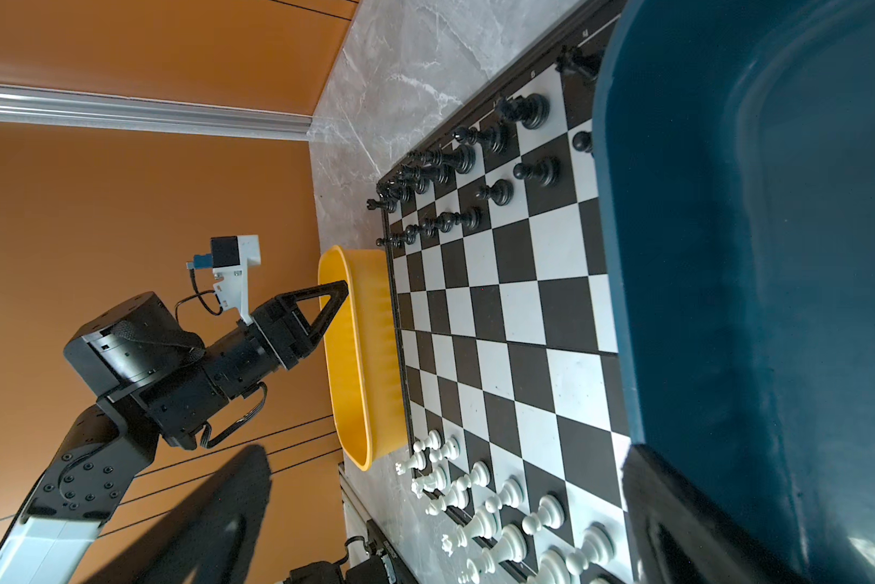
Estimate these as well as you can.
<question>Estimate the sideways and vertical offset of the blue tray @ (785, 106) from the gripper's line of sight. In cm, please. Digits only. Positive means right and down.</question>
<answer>(+12.1, -7.3)</answer>
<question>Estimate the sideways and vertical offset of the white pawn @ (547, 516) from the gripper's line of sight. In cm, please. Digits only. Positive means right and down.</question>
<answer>(+6.2, +13.3)</answer>
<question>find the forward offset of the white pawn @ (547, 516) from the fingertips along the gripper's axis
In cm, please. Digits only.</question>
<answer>6.2</answer>
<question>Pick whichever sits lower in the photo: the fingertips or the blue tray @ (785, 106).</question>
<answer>the fingertips</answer>
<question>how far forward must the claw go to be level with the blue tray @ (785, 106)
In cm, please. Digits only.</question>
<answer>7.3</answer>
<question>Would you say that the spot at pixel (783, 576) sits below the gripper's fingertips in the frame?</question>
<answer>yes</answer>
